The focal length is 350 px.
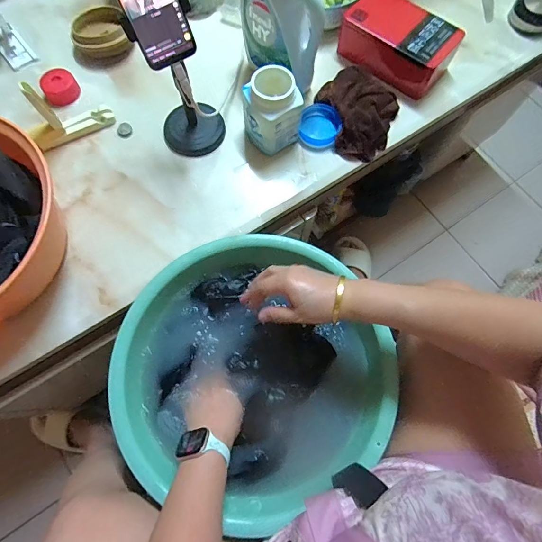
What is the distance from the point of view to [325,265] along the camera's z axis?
0.562 metres

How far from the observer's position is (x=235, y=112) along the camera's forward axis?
660mm

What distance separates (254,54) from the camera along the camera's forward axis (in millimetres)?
652

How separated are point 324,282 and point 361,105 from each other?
0.359 m

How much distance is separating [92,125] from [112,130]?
35 millimetres

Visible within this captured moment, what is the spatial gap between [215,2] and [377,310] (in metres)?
0.732

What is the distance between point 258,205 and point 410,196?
2.235 feet

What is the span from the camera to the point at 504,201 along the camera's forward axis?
3.673 ft

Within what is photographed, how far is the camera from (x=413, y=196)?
1.100 metres

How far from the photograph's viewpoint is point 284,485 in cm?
49.0

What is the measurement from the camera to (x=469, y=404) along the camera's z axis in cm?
44.5

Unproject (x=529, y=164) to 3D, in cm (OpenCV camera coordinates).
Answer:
(101.0, -41.7, 137.3)

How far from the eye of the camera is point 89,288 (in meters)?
0.550

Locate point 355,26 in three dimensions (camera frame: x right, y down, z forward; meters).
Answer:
(0.158, -0.455, 0.656)

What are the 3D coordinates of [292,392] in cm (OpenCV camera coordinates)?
(3.3, 18.8, 54.7)

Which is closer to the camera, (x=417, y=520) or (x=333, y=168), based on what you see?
(x=417, y=520)

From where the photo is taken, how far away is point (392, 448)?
1.579 ft

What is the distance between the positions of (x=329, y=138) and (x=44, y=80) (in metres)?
0.533

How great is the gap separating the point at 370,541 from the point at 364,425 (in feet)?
0.783

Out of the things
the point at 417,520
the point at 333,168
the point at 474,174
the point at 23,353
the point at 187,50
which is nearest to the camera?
the point at 417,520

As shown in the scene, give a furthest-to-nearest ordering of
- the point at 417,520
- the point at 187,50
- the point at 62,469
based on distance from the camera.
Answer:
1. the point at 62,469
2. the point at 187,50
3. the point at 417,520

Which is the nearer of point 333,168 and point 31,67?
point 333,168
